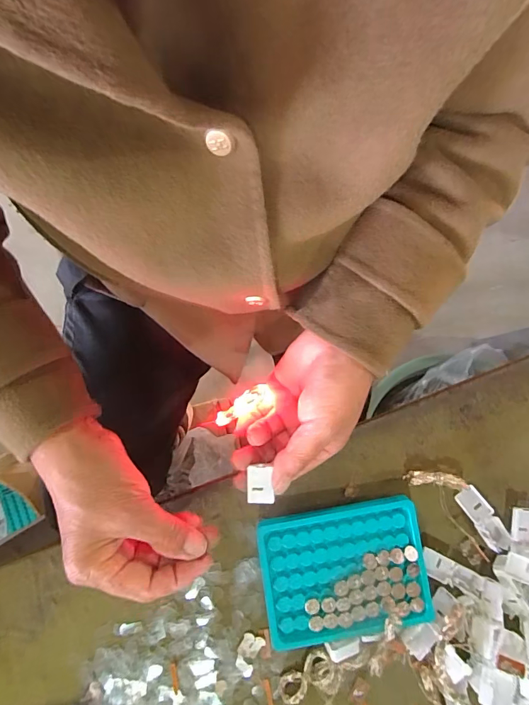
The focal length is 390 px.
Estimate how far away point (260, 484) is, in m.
0.27
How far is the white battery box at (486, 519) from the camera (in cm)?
32.3
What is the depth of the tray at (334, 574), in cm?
31.1
